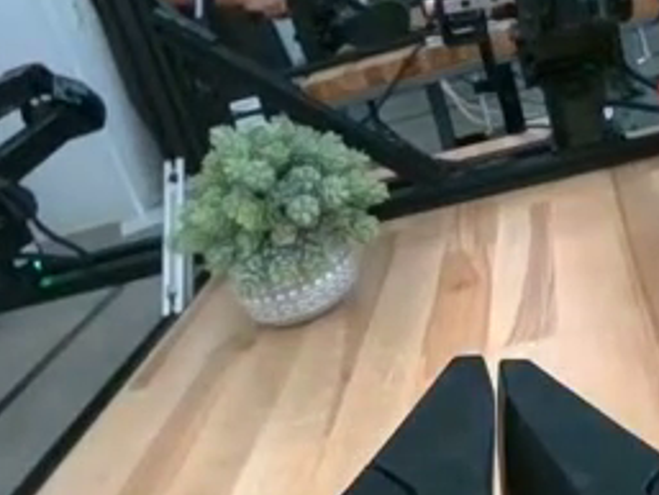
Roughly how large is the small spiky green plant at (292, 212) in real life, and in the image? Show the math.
Physical span ≈ 13.0 cm
Opposite edges: (193, 183), (370, 235)
Apparent span = √((370 − 193)² + (235 − 183)²) = 184 px
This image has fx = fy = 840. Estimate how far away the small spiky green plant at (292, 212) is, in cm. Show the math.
Distance = focal length × physical span ÷ apparent span = 840 × 13.0 ÷ 184 = 59.3 cm
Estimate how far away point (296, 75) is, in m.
1.875
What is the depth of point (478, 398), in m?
0.090
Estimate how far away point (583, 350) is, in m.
0.474
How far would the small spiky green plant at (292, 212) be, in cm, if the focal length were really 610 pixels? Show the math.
Distance = focal length × physical span ÷ apparent span = 610 × 13.0 ÷ 184 = 43.1 cm
